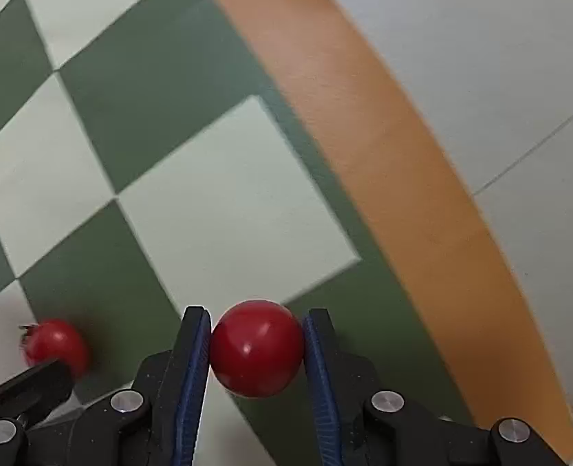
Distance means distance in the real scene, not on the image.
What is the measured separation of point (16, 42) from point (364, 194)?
20.5cm

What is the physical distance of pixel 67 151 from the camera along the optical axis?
0.181 m

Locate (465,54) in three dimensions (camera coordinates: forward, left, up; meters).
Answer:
(0.807, -0.396, 0.381)

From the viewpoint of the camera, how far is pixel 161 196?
17.2 cm

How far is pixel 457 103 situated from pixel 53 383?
87.9cm

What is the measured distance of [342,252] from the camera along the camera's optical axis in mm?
159

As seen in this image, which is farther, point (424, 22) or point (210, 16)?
point (424, 22)

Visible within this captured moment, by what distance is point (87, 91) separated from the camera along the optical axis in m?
0.177

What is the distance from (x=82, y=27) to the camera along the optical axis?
0.578 ft

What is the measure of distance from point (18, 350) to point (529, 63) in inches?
39.52

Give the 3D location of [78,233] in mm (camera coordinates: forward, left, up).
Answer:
(182, 97, -1)

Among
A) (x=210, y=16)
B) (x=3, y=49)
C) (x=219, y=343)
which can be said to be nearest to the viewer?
(x=219, y=343)

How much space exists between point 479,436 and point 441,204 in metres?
0.094

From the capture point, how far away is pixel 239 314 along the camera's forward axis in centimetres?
12.0

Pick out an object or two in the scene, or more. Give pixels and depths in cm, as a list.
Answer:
- smooth red round fruit (256, 348): 11.3 cm

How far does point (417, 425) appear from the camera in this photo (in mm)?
72

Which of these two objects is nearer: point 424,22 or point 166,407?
point 166,407

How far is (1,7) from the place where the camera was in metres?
0.188
